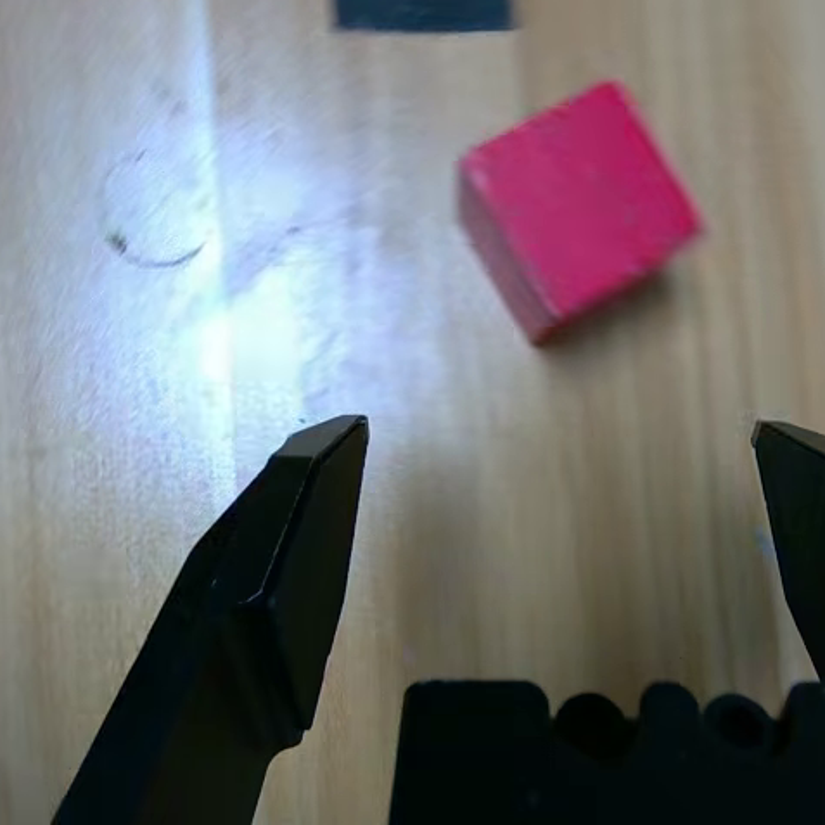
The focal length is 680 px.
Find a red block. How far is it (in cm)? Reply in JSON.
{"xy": [576, 210], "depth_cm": 14.6}
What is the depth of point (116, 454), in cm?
16.9
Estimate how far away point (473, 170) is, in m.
0.146
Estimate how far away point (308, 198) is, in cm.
18.0
